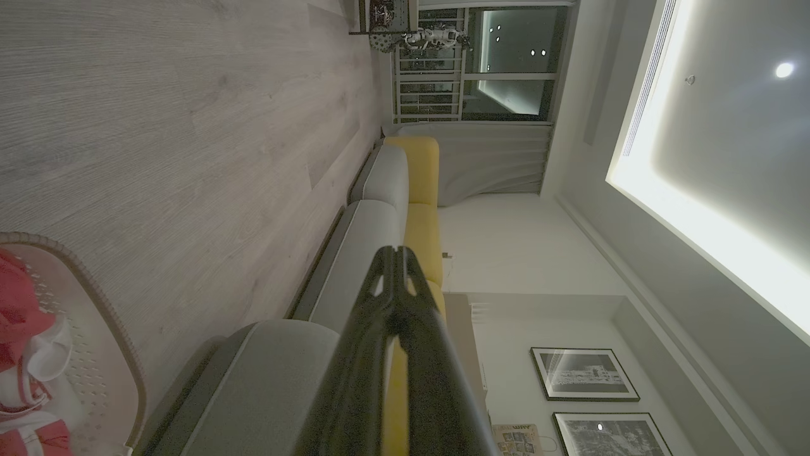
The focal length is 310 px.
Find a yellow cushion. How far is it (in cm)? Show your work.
Position in the image: (420, 146)
Endpoints: (411, 137), (411, 202)
Size in pixels = 202 - 137 = 65 px
Real size ≈ 66.8 cm
Depth = focal length · real size / size in pixels = 310 · 66.8 / 65 = 318.6 cm
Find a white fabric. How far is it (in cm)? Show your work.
Position in the image: (493, 152)
Endpoints: (474, 121), (476, 194)
Size in pixels = √((476 - 474)² + (194 - 121)²) = 73 px
Real size ≈ 92.1 cm
Depth = focal length · real size / size in pixels = 310 · 92.1 / 73 = 391.1 cm
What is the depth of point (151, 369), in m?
0.562
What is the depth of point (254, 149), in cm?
92.5
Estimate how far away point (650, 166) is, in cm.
296.3
